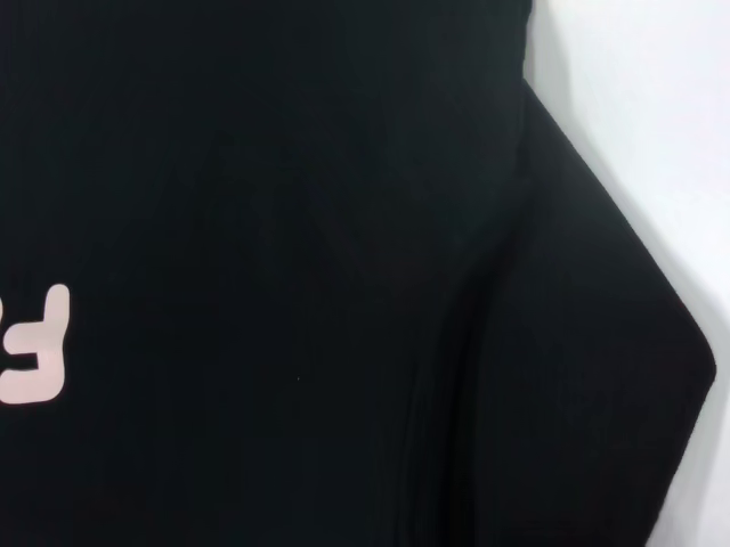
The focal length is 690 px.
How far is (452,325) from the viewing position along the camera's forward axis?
0.704ft

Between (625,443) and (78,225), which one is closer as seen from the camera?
(625,443)

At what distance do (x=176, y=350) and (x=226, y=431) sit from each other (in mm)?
37

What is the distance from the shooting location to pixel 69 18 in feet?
1.055

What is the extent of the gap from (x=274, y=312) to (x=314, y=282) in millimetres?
18

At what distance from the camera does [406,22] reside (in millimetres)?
249

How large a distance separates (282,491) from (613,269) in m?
0.124

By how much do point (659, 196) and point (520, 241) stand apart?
41mm

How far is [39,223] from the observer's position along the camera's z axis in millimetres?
295

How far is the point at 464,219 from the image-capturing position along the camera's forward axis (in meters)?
0.220

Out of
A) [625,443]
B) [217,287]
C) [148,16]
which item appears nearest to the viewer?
[625,443]

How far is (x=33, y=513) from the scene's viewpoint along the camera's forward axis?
0.847ft

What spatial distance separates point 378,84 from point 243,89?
5.8 cm

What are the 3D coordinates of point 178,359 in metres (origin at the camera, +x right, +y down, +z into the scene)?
(-0.070, 0.031, 0.251)

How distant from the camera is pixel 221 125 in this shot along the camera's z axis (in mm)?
271

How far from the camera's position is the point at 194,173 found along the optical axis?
27.0 centimetres

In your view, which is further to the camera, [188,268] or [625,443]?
[188,268]

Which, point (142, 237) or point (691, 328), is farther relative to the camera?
point (142, 237)

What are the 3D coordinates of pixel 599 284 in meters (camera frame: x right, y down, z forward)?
(0.066, 0.003, 0.202)

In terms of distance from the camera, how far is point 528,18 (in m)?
0.233

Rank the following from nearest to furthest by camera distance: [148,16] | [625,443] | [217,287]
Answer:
[625,443], [217,287], [148,16]

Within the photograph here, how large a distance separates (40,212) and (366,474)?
0.184m

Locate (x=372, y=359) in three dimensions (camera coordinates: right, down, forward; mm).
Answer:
(0, 27, 222)
